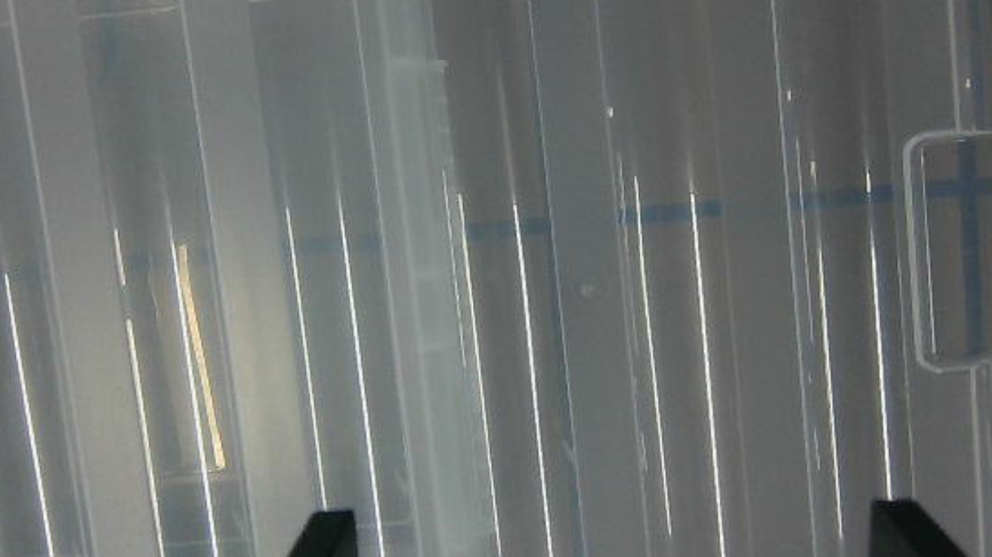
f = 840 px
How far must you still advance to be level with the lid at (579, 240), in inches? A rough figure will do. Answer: roughly 13 inches
